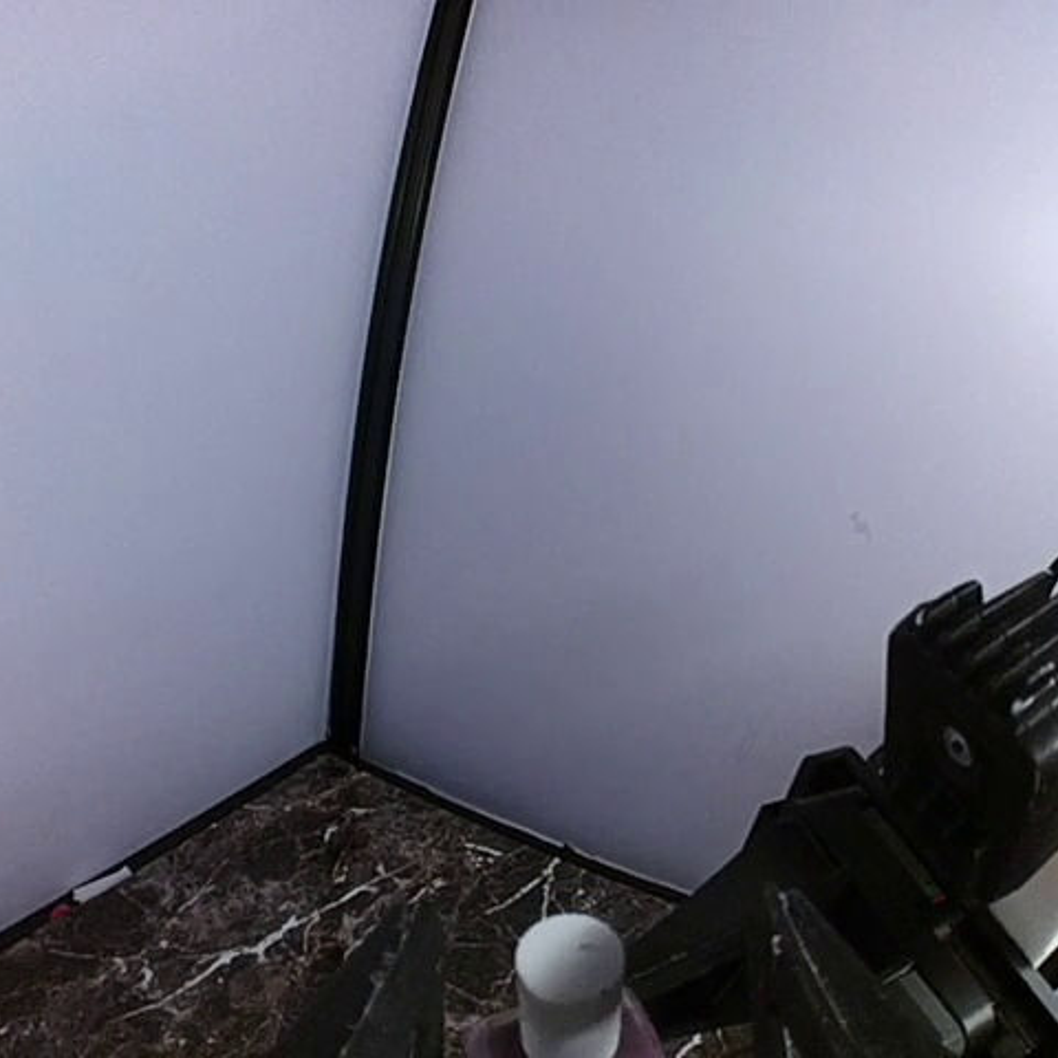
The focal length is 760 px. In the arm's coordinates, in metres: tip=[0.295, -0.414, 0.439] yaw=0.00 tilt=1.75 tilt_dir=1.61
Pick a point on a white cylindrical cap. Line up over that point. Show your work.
White cylindrical cap: at (567, 953)
Spot straight below the gripper: (591, 965)
Offset right in the picture: about -0.003 m
Offset up in the picture: about 0.002 m
Picture right, in the arm's axes = (cos(yaw), sin(yaw)) = (cos(0.00), sin(0.00)) = (1.000, 0.000)
Picture up, in the arm's axes = (-sin(yaw), cos(yaw)) = (0.000, 1.000)
Move = offset right * picture right + offset up * picture up = -0.003 * (1.000, 0.000) + 0.002 * (0.000, 1.000) = (-0.003, 0.002) m
New position = tip + move = (0.295, -0.414) + (-0.003, 0.002) = (0.292, -0.412) m
Distance to move = sqrt((-0.003)^2 + 0.002^2) = 0.004 m
Lined up before the move (within 0.02 m)? 0.004 < 0.02, so yes
